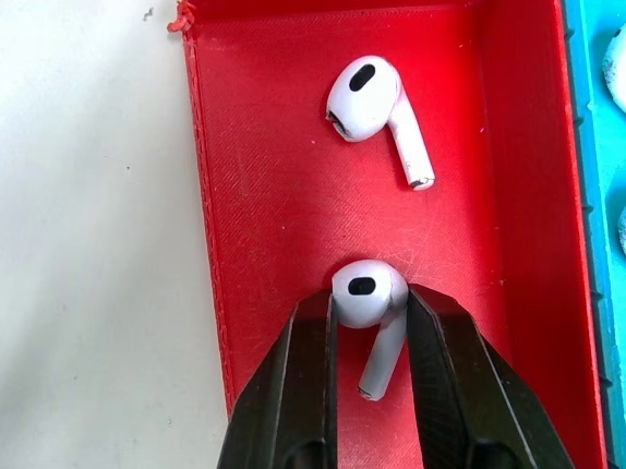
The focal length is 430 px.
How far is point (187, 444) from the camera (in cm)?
11.2
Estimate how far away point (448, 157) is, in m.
0.11
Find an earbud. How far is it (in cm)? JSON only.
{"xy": [369, 290], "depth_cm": 10.0}
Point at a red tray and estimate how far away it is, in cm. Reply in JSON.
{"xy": [301, 202], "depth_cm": 10.8}
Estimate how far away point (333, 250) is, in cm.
11.0
